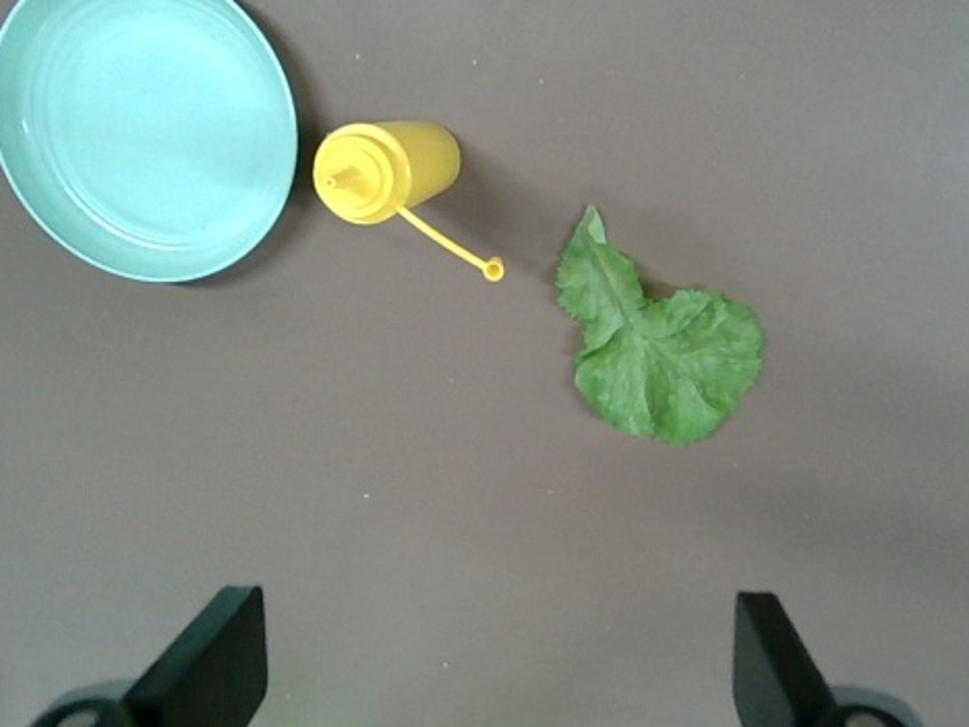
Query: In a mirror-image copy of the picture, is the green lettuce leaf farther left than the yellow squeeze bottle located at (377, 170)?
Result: Yes
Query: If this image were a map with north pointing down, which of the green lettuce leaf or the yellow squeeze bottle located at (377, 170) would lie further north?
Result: The green lettuce leaf
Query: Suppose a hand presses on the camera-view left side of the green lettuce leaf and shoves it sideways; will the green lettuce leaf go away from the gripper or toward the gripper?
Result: Away from the gripper
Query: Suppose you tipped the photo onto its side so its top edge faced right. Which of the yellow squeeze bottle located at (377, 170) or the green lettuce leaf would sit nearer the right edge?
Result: The yellow squeeze bottle
